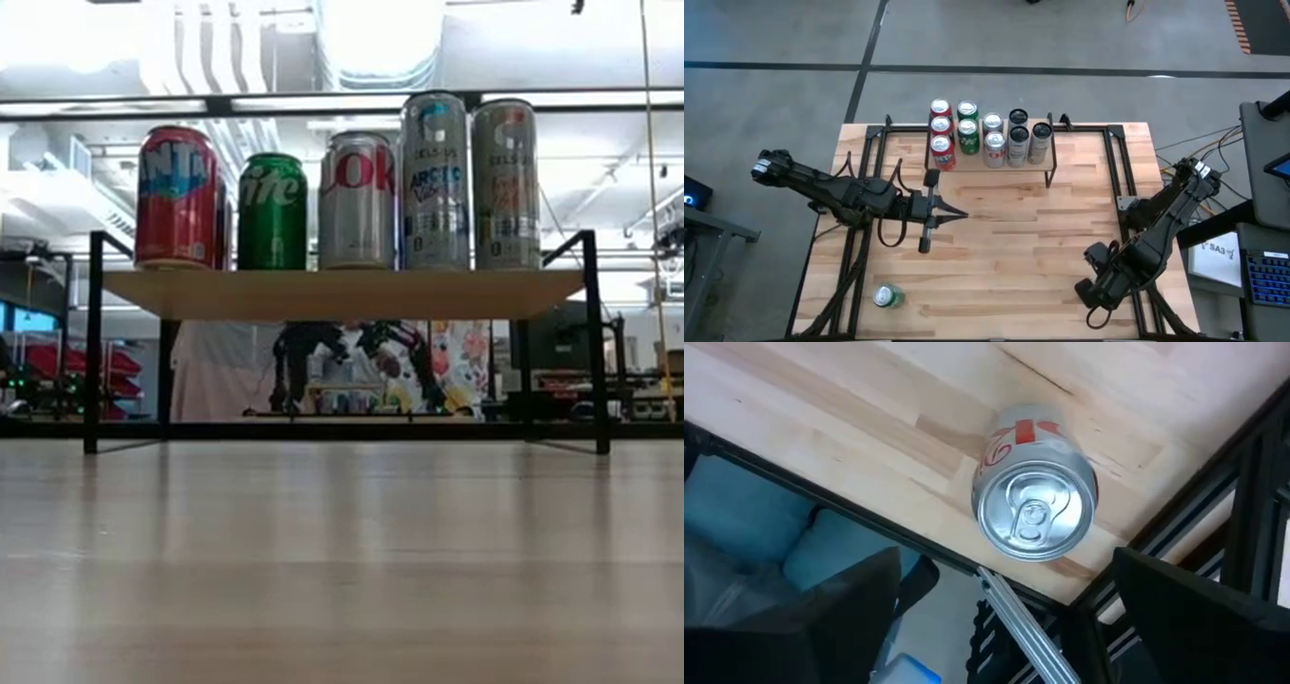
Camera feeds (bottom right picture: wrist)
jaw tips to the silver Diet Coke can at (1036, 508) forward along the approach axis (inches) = 2
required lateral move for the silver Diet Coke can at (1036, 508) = right
